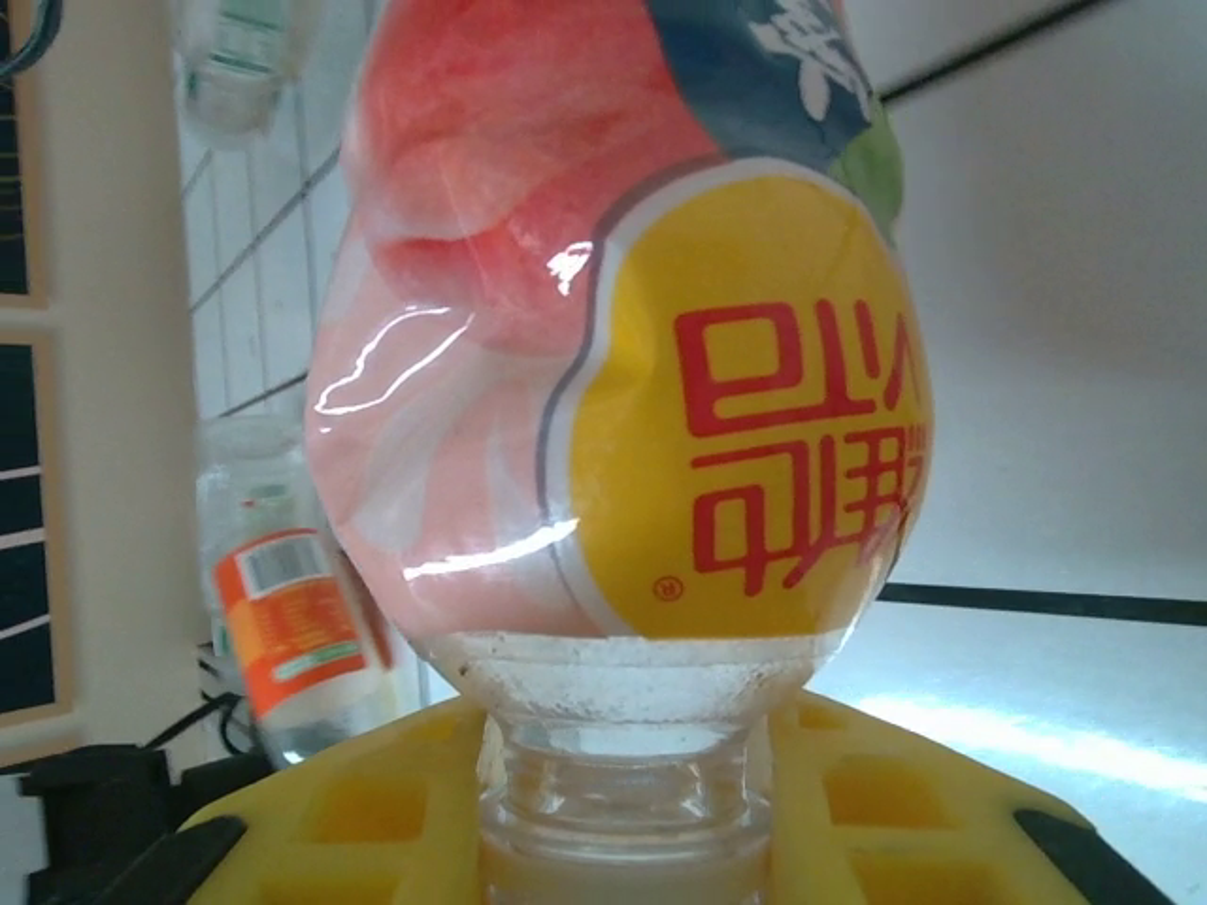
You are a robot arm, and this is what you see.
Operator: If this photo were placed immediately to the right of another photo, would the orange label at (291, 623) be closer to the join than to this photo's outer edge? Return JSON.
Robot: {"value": "yes"}
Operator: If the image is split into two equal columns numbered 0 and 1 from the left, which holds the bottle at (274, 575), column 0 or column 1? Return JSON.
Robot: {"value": "column 0"}
